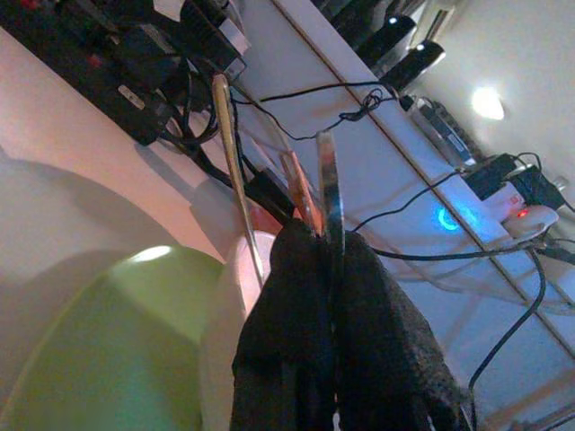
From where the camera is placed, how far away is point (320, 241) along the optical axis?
0.084 metres

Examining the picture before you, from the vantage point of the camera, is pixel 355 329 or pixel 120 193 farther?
pixel 120 193

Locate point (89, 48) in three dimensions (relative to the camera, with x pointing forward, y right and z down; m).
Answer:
(0.285, -0.157, -0.134)

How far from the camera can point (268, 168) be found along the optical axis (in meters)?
0.545

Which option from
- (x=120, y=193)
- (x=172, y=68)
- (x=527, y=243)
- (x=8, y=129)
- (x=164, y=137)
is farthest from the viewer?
(x=527, y=243)

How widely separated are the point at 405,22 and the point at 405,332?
2.007 feet

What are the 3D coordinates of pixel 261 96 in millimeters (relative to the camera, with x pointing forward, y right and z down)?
(551, -40, -183)

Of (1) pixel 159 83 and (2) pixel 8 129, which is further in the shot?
(1) pixel 159 83

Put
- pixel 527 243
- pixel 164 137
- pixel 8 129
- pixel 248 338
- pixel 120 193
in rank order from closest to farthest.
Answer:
pixel 248 338
pixel 8 129
pixel 120 193
pixel 164 137
pixel 527 243

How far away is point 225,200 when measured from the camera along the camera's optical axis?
0.399m

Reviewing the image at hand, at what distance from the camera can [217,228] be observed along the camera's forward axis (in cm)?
33.8

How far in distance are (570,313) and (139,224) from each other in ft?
1.819

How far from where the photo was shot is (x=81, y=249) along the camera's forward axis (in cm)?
18.0

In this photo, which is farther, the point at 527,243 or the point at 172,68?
the point at 527,243

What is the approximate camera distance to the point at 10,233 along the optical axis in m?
0.154

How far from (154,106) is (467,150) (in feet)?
1.251

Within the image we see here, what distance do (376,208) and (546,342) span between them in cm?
30.8

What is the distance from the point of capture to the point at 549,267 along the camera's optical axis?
500 millimetres

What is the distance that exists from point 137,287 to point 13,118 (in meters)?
0.128

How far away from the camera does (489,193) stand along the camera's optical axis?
561mm

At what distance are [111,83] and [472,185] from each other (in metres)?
0.515

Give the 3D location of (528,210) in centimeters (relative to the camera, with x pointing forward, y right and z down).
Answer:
(53.1, 35.8, -0.9)

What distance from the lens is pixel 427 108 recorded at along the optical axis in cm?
47.1
